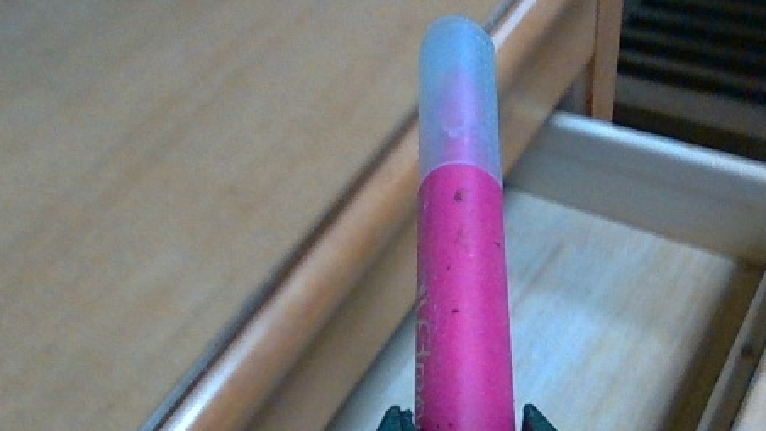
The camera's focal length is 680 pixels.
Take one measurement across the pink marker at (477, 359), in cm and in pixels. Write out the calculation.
Physical span ≈ 1.4 cm
Endpoints: (417, 359), (510, 359)
Span in pixels = 510 - 417 = 93 px
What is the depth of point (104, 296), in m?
0.22
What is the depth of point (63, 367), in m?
0.20
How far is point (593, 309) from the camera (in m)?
0.41
